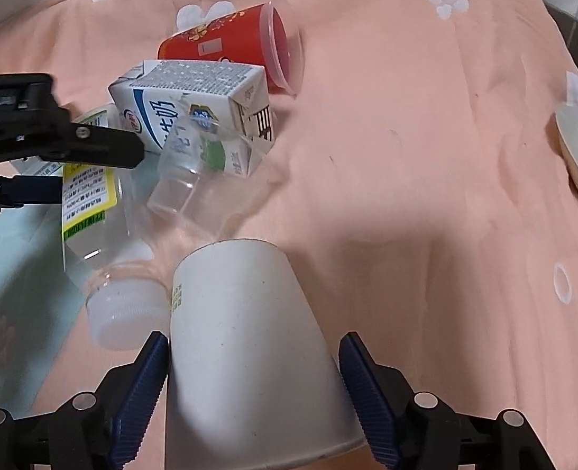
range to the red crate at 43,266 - No red crate in view
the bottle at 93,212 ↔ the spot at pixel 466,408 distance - 201 millimetres
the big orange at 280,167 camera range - No big orange visible
